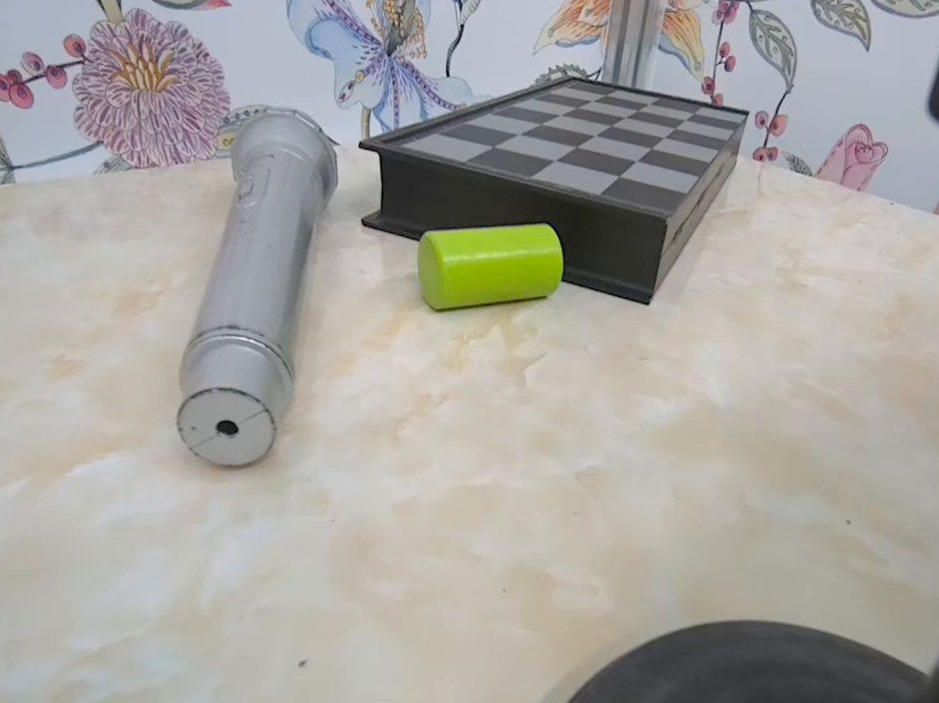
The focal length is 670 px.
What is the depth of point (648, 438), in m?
0.231
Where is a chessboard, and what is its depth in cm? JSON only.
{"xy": [599, 160], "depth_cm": 36.5}
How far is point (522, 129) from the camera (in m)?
0.399
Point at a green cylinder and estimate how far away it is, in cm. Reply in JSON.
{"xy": [500, 264], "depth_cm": 27.9}
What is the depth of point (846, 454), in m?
0.238
